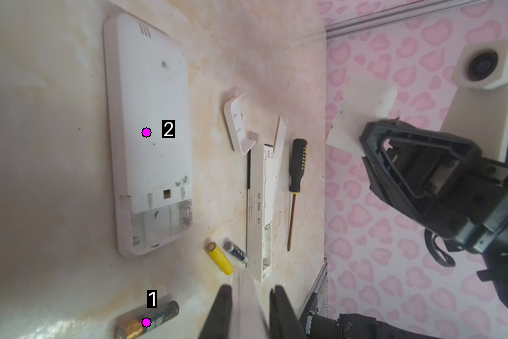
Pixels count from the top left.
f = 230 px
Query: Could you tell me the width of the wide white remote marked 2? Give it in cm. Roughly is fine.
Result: Around 5 centimetres, I'd say.
